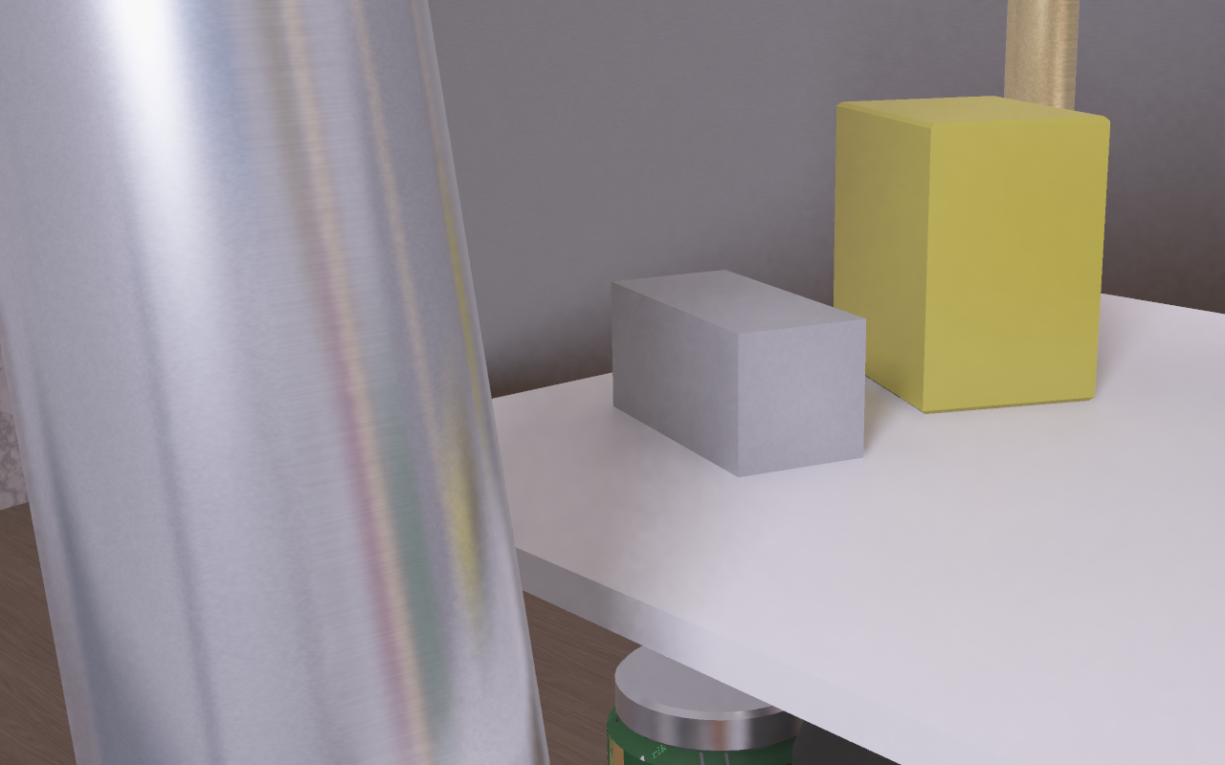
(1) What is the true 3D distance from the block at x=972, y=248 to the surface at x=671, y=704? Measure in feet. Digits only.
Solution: 1
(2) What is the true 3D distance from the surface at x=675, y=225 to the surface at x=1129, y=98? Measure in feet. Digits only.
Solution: 4
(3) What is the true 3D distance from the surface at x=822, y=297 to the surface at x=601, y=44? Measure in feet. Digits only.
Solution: 3
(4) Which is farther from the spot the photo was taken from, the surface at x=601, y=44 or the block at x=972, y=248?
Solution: surface at x=601, y=44
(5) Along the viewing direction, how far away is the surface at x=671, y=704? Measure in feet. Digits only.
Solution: 2
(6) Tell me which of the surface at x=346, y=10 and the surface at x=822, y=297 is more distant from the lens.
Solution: surface at x=822, y=297
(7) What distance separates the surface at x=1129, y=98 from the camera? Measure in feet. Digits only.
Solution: 11
